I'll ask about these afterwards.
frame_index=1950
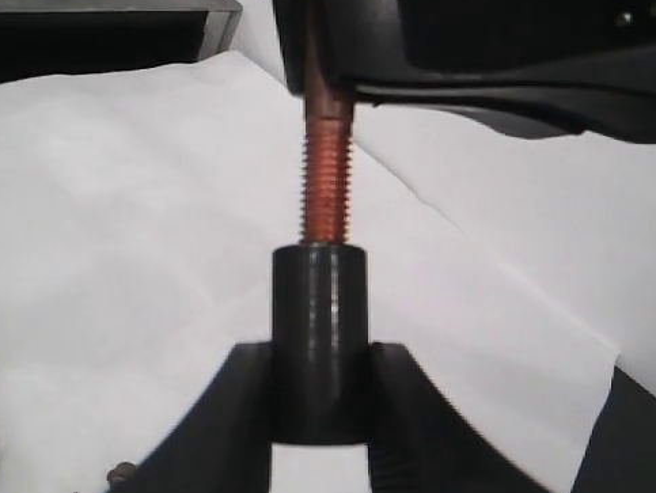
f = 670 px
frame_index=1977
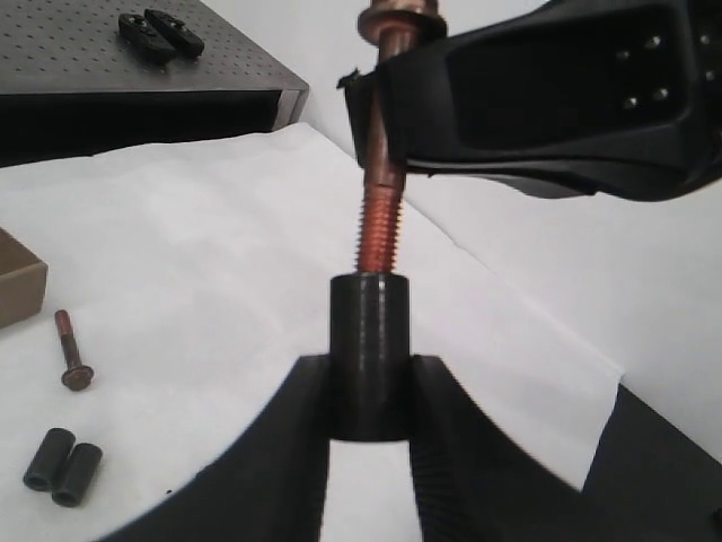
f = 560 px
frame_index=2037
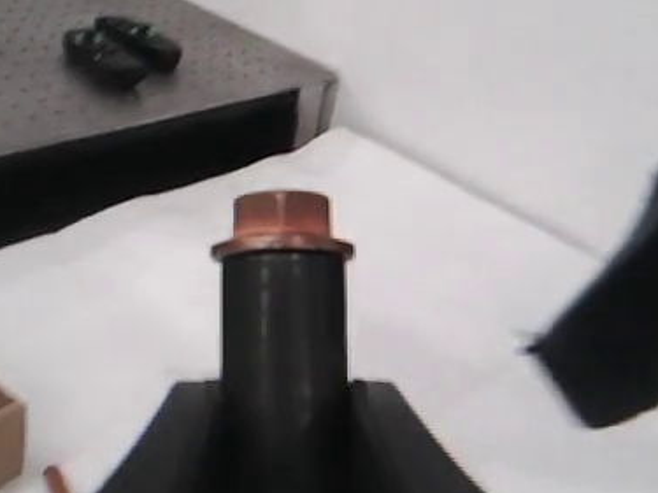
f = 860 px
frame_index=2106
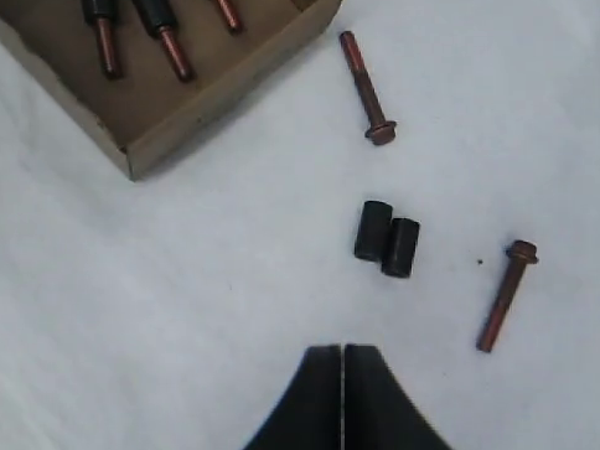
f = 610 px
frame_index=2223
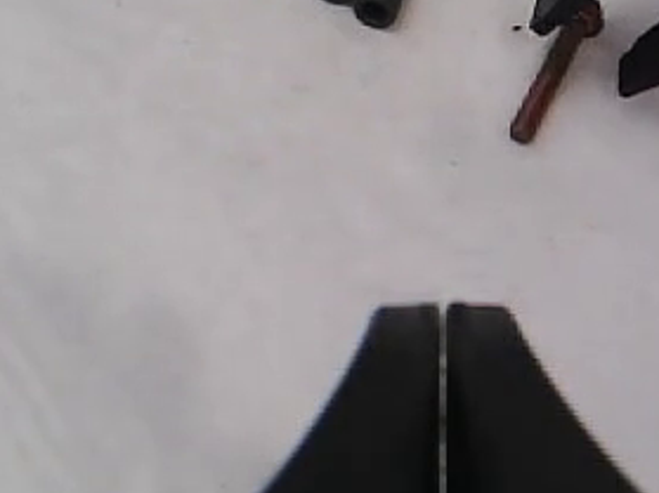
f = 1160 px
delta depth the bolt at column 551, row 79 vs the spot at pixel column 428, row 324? About 0.338 m.
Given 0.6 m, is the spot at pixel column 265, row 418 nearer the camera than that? Yes
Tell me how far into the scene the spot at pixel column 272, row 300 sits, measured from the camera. 0.396 m or so.
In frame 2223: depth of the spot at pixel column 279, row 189 It's 0.417 m away.
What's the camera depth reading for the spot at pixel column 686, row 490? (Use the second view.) I'd say 0.609 m.
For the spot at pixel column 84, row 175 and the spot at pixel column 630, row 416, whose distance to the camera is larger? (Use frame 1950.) The farther one is the spot at pixel column 630, row 416.
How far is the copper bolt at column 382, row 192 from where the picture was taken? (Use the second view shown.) Approximately 0.122 m.
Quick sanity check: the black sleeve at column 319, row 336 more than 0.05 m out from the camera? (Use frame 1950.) Yes
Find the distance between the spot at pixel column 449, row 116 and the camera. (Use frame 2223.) Depth: 0.444 m.
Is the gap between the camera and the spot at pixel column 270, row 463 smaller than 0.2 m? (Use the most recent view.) No
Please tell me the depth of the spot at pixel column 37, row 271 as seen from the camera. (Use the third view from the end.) It's roughly 0.612 m from the lens.
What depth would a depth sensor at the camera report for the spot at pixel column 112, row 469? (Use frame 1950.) 0.399 m from the camera.
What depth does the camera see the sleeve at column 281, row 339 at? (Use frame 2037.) It's about 0.113 m away.
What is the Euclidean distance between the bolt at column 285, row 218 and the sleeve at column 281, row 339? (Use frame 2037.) That's roughly 0.017 m.
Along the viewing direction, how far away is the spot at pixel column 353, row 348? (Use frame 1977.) The camera is 0.113 m from the spot at pixel column 353, row 348.
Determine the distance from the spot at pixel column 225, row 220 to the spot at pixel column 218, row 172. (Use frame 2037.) That's roughly 0.129 m.
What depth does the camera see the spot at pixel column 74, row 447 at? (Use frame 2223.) Roughly 0.364 m from the viewpoint.
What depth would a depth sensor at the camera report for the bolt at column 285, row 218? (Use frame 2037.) 0.118 m.
